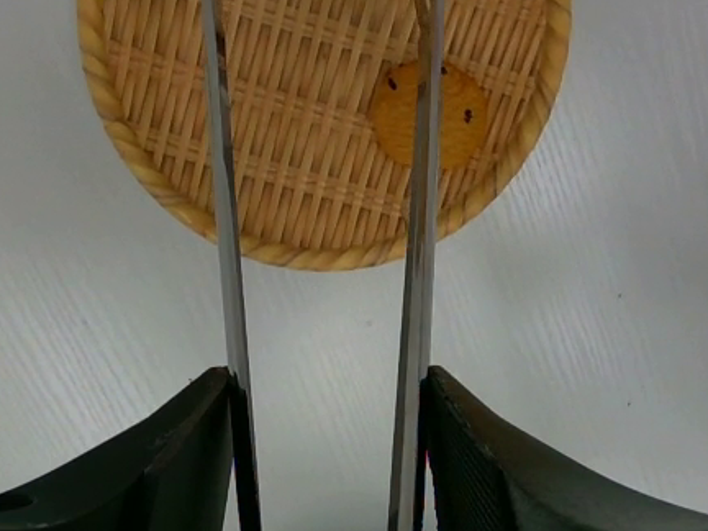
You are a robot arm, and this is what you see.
[request] Find the distance between the spot at pixel (204, 399) and the camera. Report lengths in mm.
[reply] 120 mm
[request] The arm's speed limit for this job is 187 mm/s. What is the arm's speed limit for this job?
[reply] 187 mm/s
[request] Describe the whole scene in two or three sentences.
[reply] A round, shallow woven tray sits on a pale surface with faint streaks, with part of it cut off by the top of the photo. On it lies a flat, round, orange-yellow item with a few dark specks. Two long, thin metallic fingers with black mounts reach up from the bottom of the view, passing over the tray.
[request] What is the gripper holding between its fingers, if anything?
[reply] Nothing; the fingers are open.
[request] What's the depth to the spot at pixel (400, 274)? Report lengths in mm.
[reply] 279 mm
[request] Where along the depth axis is the flat orange-brown woven plate at (166, 153), counting from the camera? Report lengths in mm.
[reply] 243 mm
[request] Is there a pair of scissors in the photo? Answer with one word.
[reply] No
